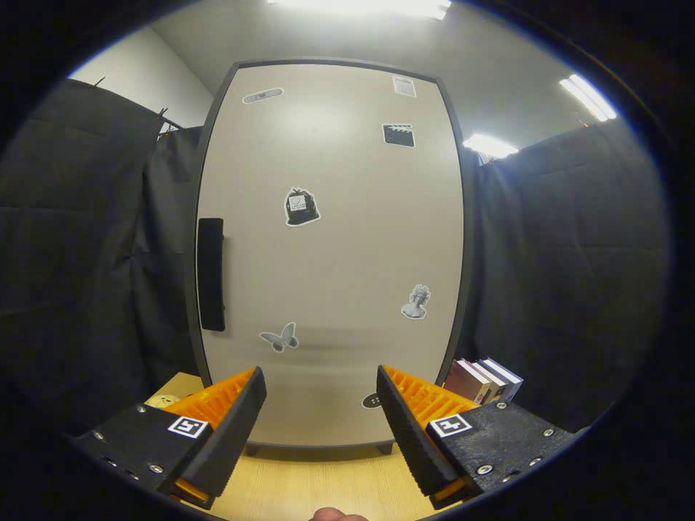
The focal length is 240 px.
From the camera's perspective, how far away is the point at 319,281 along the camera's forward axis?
279mm

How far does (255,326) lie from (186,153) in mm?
1242

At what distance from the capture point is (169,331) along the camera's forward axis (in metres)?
0.80

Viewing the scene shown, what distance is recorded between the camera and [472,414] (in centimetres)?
6.5

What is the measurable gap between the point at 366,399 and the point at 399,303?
183mm

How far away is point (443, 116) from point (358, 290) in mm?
336

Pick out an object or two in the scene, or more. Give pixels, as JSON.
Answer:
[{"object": "wooden table", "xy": [305, 485]}]

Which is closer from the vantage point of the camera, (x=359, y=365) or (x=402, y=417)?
(x=402, y=417)

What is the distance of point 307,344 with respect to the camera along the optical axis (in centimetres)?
28.2

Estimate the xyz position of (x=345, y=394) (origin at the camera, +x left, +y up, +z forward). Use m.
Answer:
(-0.002, -0.223, 0.296)

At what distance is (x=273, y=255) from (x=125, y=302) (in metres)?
1.00

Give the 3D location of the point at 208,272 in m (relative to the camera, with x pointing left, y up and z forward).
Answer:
(0.158, -0.014, 0.238)

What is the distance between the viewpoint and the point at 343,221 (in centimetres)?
27.8

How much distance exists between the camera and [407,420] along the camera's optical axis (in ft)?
0.26

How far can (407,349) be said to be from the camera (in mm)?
304

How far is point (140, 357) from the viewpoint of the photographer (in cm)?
67.3

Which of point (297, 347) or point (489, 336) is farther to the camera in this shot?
point (489, 336)

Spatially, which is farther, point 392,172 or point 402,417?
point 392,172
